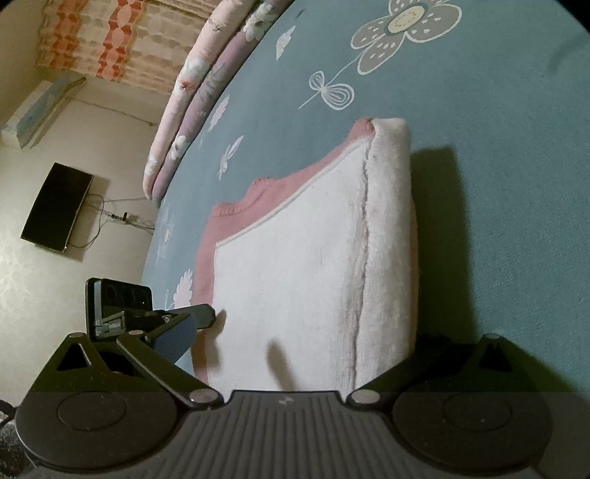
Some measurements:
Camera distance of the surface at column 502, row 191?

9.9 cm.

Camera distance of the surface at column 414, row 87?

15.8 cm.

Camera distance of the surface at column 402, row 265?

10.2 cm.

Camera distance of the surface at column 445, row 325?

11.2 cm.

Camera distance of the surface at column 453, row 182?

12.4 cm.

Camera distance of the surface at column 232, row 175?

45.1 cm.

